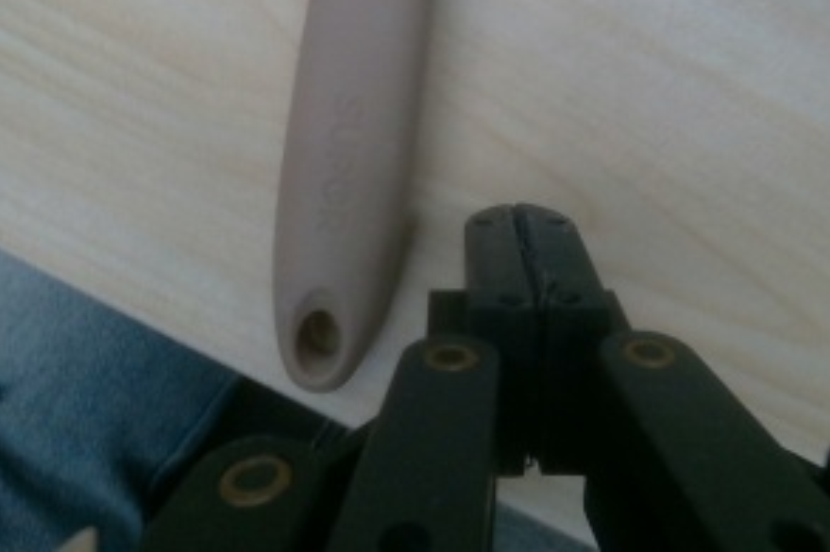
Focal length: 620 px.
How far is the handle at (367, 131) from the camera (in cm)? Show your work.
Real span ~ 2.5 cm
Opposite edges: (288, 122), (415, 137)
Span in pixels = sqrt((415 - 288)**2 + (137 - 122)**2) = 128 px
Distance = focal length * real span / span in pixels = 620 * 2.5 / 128 = 12.1 cm
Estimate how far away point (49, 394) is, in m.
0.215
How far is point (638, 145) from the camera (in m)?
0.127
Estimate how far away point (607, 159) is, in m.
0.128
